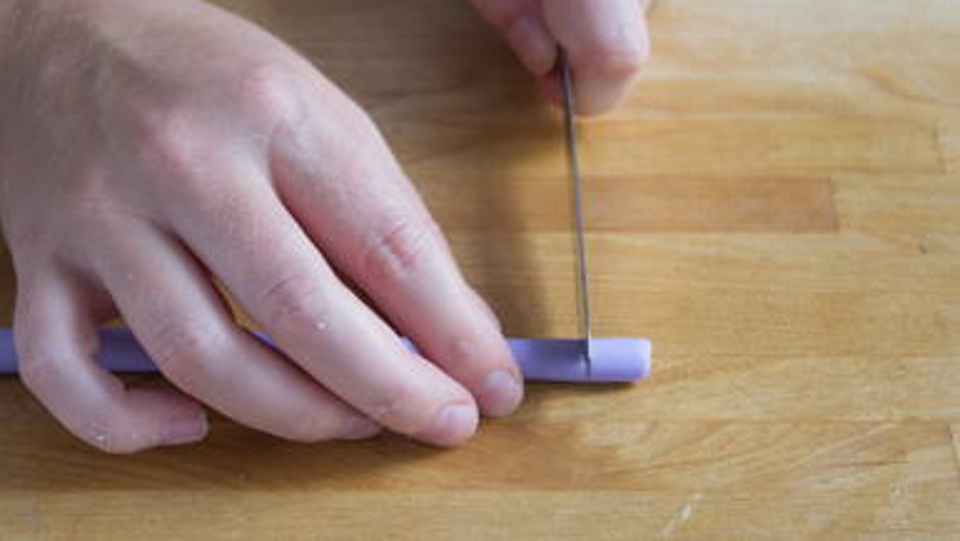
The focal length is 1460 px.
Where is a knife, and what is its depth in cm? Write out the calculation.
Pixel: (577, 213)
Edges: (564, 48), (589, 380)
Span in pixels = √((589 - 564)² + (380 - 48)²) = 333 px
Physical span ≈ 9.5 cm
Distance = focal length × physical span / span in pixels = 1460 × 9.5 / 333 = 41.7 cm
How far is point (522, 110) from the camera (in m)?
0.458
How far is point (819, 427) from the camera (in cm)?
38.4
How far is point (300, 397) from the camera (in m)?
0.374
